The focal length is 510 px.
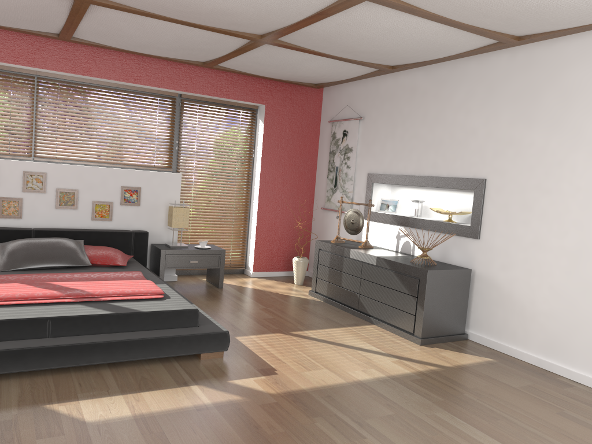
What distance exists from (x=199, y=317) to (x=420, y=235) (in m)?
2.33

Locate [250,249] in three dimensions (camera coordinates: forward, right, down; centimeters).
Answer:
(640, -57, 34)

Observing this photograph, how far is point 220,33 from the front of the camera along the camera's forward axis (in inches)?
163

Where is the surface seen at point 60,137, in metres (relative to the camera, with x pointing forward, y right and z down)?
(5.27, -2.42, -0.87)

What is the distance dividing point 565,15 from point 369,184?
2.82 m

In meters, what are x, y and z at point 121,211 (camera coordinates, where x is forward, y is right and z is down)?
(5.38, -1.83, -0.11)

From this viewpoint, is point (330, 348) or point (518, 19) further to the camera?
point (330, 348)

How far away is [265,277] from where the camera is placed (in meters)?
6.39

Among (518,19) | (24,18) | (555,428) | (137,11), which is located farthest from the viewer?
(24,18)

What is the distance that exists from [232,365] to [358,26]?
2487 mm

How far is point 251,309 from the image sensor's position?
4797 mm

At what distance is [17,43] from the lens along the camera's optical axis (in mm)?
4841

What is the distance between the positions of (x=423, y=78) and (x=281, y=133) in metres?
1.97

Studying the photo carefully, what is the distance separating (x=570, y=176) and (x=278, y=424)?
8.75ft

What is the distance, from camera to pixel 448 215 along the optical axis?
15.7 feet

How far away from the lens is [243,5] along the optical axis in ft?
10.9

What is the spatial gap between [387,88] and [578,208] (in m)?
2.49

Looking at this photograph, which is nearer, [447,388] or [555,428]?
[555,428]

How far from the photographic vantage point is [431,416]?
2.82 m

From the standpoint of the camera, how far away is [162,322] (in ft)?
11.0

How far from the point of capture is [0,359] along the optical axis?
9.11ft

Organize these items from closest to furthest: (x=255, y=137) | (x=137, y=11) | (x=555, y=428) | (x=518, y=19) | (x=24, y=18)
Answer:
(x=555, y=428) → (x=518, y=19) → (x=137, y=11) → (x=24, y=18) → (x=255, y=137)

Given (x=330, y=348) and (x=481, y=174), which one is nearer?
(x=330, y=348)
